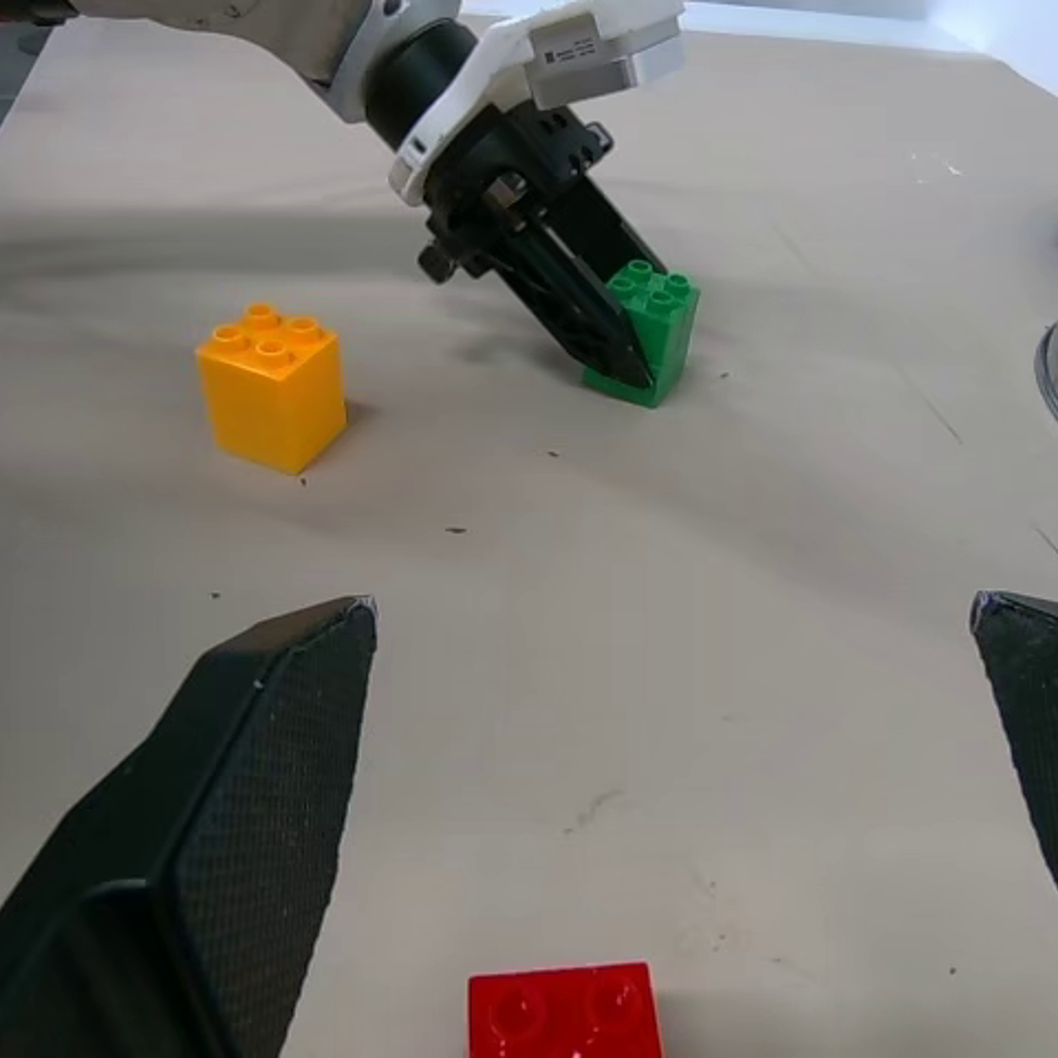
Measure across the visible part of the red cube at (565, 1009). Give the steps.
Real size ≈ 3.1 cm
Edges: (468, 1009), (655, 1009)
Size in the image = 655 − 468 = 187 px
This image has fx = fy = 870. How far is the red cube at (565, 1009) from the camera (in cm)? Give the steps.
Distance from the camera = focal length × real size / size in the image = 870 × 3.1 / 187 = 14.4 cm
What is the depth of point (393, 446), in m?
0.289
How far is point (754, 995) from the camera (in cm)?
17.5
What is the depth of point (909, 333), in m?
0.391
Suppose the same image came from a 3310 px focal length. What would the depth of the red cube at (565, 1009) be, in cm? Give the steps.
Distance from the camera = focal length × real size / size in the image = 3310 × 3.1 / 187 = 54.9 cm
